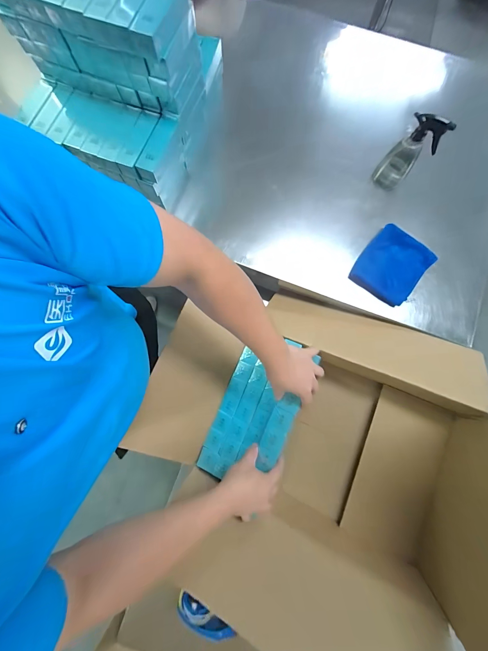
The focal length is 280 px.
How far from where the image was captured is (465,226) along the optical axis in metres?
0.856

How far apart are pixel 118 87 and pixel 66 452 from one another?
0.711 m

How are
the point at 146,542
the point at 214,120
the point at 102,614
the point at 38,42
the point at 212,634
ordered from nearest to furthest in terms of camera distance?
the point at 102,614 < the point at 146,542 < the point at 38,42 < the point at 212,634 < the point at 214,120

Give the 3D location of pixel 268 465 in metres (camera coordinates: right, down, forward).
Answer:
(0.048, 0.269, 0.564)

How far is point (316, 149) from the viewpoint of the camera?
2.438 ft

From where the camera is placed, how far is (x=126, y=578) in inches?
15.49

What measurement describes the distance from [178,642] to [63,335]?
1.162 m

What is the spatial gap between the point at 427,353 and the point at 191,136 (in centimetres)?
79.9

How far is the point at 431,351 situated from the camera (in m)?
0.660

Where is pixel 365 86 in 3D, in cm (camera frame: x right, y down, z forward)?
(41.4, -81.6, 88.1)

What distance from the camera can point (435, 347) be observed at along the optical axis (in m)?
0.672

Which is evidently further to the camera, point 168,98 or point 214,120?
point 214,120

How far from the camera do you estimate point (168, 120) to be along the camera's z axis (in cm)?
60.5

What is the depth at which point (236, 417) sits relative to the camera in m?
0.666

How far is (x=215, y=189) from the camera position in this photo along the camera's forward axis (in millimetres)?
811

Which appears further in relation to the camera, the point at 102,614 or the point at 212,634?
the point at 212,634

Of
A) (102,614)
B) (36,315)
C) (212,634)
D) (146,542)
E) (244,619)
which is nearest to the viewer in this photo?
(36,315)

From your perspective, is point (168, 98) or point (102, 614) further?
point (168, 98)

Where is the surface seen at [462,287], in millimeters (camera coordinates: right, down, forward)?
(648, -117, 819)

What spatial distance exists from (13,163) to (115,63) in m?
0.546

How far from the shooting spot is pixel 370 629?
1.491 ft

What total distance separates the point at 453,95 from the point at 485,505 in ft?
3.725

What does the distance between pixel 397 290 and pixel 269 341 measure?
0.417 meters
